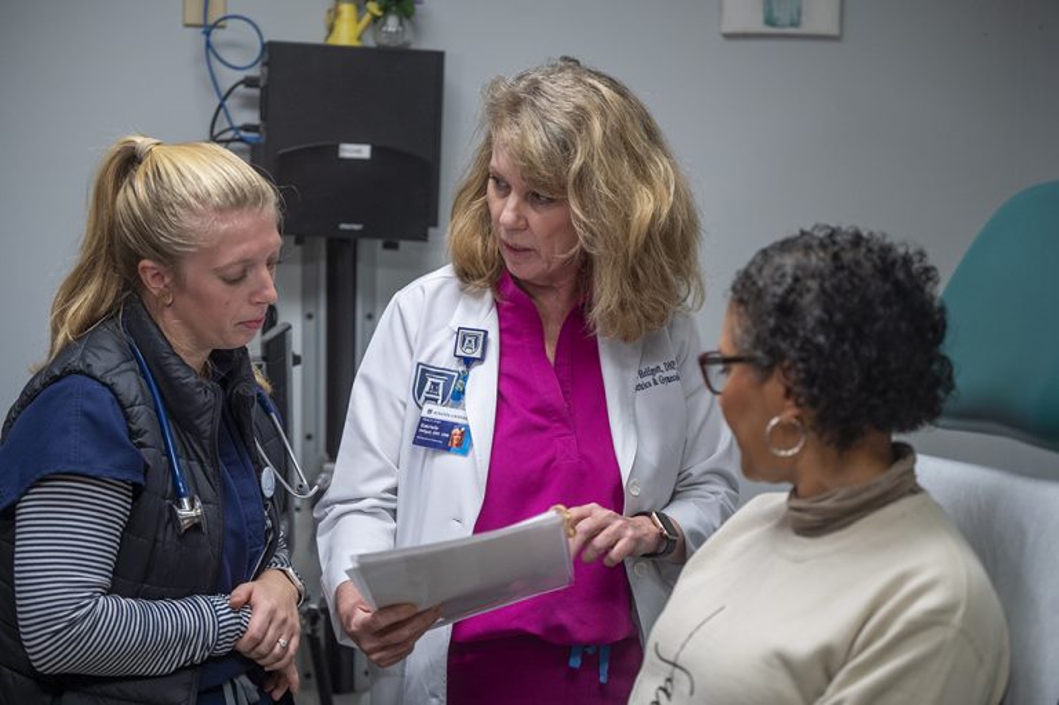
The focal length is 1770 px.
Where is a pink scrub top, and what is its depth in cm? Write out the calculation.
Location: (552, 471)
Opposite edges: (505, 272), (566, 642)
Apparent size = sqrt((566 - 505)**2 + (642 - 272)**2) = 375 px
True size ~ 47.9 cm
Depth = focal length * true size / apparent size = 1770 * 47.9 / 375 = 226.1 cm
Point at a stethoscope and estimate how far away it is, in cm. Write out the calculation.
Location: (179, 483)
Opposite edges: (128, 345), (308, 498)
Apparent size = sqrt((308 - 128)**2 + (498 - 345)**2) = 236 px
True size ~ 27.1 cm
Depth = focal length * true size / apparent size = 1770 * 27.1 / 236 = 203.2 cm
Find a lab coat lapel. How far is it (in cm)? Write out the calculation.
Location: (481, 377)
Opposite edges: (479, 295), (484, 495)
Apparent size = sqrt((484 - 479)**2 + (495 - 295)**2) = 200 px
True size ~ 26.1 cm
Depth = focal length * true size / apparent size = 1770 * 26.1 / 200 = 231.0 cm
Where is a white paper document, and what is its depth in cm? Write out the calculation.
Location: (470, 570)
Opposite edges: (357, 587), (567, 553)
Apparent size = sqrt((567 - 357)**2 + (587 - 553)**2) = 213 px
True size ~ 24.1 cm
Depth = focal length * true size / apparent size = 1770 * 24.1 / 213 = 200.3 cm
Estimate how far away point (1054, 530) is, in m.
1.868
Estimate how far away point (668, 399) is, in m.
2.350
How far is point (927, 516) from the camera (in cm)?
177.0
